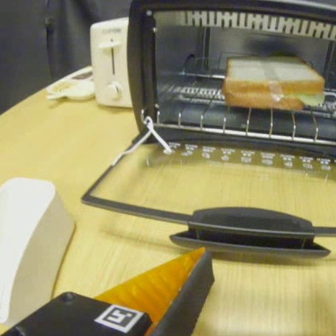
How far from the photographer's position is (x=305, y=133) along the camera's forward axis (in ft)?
0.81

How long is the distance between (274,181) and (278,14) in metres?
0.19

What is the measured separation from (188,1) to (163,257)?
0.25 m

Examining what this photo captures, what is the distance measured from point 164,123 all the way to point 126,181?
0.279 ft

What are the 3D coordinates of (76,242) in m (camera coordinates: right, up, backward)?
(-0.092, -0.076, -0.220)

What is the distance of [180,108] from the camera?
1.015ft

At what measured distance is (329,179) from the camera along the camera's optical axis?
0.781 feet

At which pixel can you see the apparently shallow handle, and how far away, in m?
(248, 229), 0.153 m

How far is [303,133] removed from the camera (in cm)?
24.8

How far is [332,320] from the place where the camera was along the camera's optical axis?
12.4cm

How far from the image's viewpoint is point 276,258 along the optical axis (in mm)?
181

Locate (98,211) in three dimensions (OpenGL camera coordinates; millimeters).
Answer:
(-74, -48, -252)

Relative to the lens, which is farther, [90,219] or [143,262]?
[90,219]

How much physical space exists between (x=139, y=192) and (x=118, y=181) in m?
0.03

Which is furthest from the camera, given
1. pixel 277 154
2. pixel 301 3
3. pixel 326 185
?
pixel 277 154

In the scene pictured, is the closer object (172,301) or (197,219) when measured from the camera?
(172,301)

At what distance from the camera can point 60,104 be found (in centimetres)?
49.1

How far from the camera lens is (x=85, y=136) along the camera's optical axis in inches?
14.53
